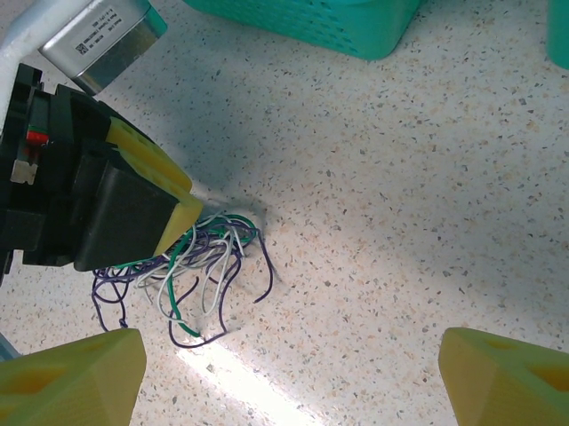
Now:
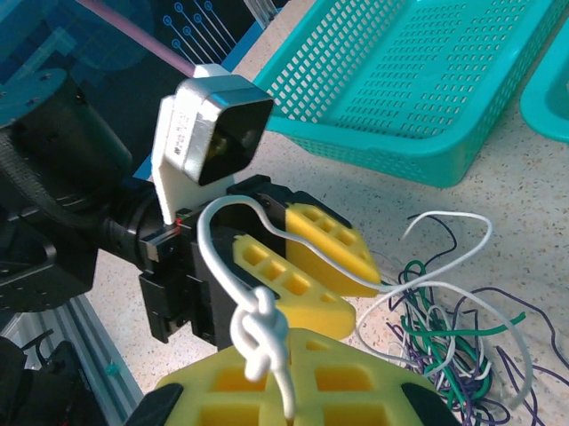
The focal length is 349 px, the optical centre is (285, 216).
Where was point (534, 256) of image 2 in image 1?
[474, 149]
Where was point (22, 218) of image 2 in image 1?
moved
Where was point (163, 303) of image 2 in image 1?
moved
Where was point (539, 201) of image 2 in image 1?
[485, 79]
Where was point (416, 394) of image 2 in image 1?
on the gripper
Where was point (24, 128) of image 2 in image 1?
moved
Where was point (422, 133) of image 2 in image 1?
out of view
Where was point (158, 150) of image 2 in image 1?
moved
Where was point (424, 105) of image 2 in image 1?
out of view
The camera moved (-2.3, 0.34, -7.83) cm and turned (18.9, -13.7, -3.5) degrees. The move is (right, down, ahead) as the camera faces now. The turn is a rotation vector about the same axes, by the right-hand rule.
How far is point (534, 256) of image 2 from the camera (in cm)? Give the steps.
Match in image 1: (474, 149)
Lens distortion: small
Corrected for the turn = (474, 149) rotated by (-18.9, 13.7, 3.5) degrees = (601, 281)
Parallax in x = 601 - 534 = 67 px
Pixels from centre = 601 - 285 = 316 px
Depth = (focal length * move right - pixels from centre * move ahead) / parallax = (349 * (-2.3) - 316 * (-7.83)) / 67 = (-802.7 - (-2474.28)) / 67 = 1671.58 / 67 = 24.9 cm
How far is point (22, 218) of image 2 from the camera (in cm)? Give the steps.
Match in image 1: it moved, so can't triangulate
Depth by eye ≈ 19.8 cm
